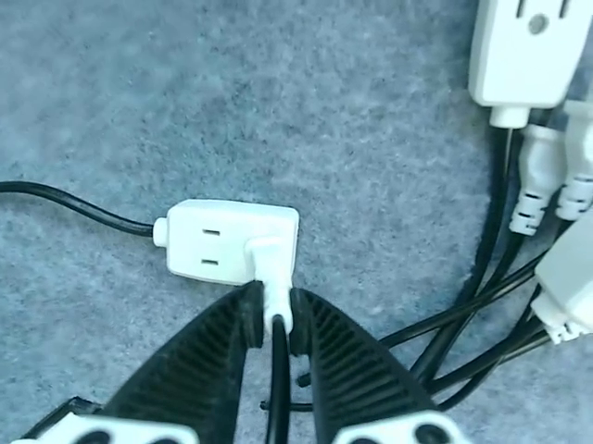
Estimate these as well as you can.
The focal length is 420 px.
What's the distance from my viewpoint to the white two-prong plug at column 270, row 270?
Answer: Depth: 13.6 cm.
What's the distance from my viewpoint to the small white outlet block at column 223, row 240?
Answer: Depth: 15.4 cm.
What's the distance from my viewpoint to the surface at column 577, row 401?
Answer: Depth: 17.7 cm.
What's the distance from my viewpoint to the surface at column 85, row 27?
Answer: Depth: 15.6 cm.
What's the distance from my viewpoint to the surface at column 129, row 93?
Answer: Depth: 16.1 cm.
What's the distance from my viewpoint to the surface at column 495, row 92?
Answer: Depth: 13.2 cm.
